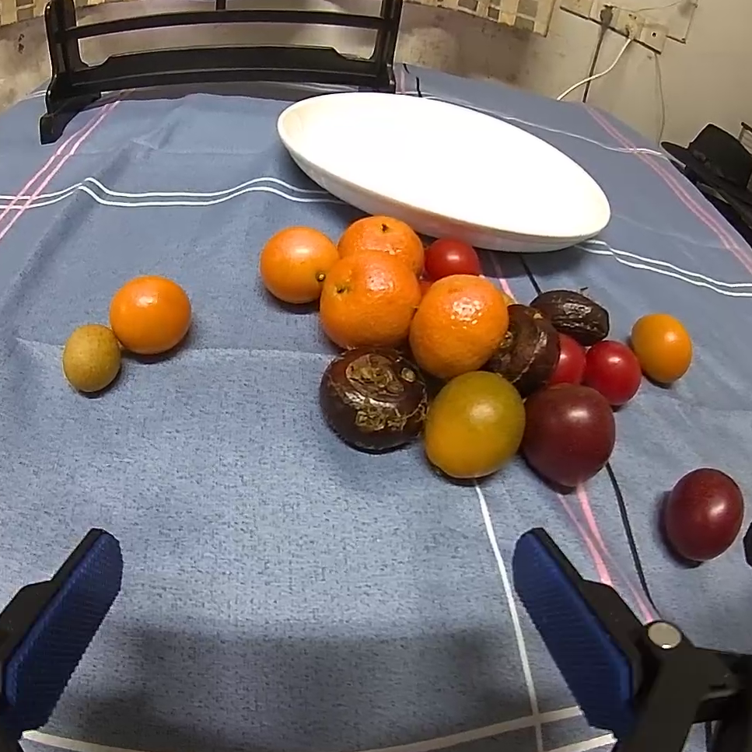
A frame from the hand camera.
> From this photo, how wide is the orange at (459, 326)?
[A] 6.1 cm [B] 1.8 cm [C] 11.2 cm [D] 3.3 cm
D
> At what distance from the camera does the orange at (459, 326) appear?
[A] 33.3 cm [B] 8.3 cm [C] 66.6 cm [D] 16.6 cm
D
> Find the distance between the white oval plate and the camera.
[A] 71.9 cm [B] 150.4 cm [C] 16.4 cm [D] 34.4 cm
D
